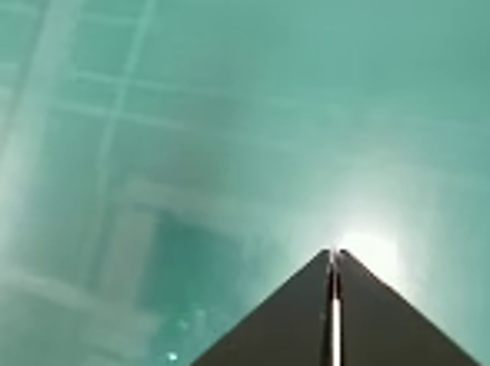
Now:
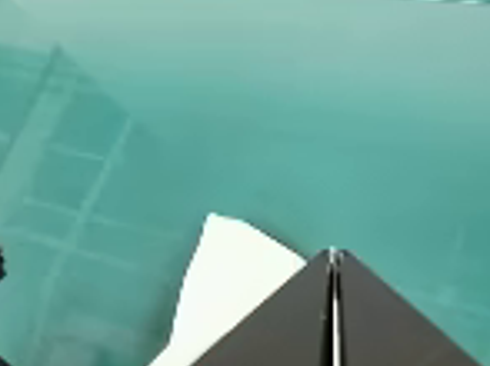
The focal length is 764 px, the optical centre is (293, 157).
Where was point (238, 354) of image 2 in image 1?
on the gripper
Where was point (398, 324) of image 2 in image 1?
on the gripper
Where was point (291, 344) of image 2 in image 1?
on the gripper
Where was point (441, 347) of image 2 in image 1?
on the gripper
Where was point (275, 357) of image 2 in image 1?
on the gripper
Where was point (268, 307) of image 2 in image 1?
on the gripper
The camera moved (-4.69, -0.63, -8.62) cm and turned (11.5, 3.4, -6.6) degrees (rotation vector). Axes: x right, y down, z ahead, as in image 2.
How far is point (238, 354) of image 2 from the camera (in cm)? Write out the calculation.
Same point in image 1: it moves with the camera, so can't triangulate
Depth ≈ 11.6 cm
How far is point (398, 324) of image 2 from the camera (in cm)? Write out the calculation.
Same point in image 1: it moves with the camera, so can't triangulate
Depth ≈ 12.6 cm
